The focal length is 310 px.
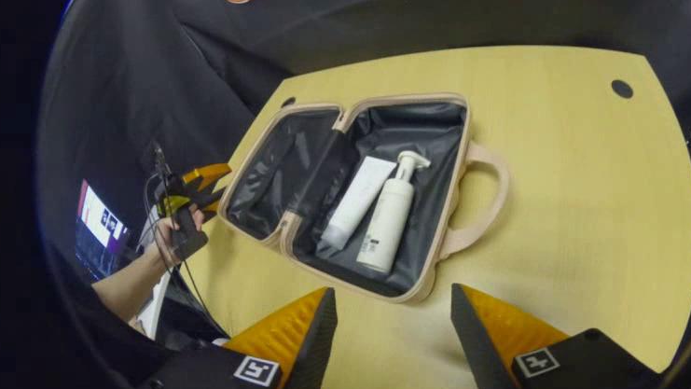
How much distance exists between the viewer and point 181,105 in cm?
83.1

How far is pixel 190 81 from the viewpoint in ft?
2.52

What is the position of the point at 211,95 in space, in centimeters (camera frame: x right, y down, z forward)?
(-41.8, -33.3, 82.8)

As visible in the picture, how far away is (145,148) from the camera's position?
0.94 metres

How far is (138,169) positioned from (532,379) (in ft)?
4.28

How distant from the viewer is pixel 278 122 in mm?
604

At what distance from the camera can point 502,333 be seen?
9.2 centimetres

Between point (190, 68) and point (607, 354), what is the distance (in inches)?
38.49

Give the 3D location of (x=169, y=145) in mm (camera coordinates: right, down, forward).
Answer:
(-636, -190, 952)

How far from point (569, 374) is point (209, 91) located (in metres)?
0.99

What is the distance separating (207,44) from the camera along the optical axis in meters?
0.71

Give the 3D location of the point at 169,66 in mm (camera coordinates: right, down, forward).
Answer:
(-524, -404, 706)

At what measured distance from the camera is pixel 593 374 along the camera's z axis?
1.93 inches

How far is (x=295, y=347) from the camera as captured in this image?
9.6cm

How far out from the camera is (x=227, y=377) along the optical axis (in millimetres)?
69
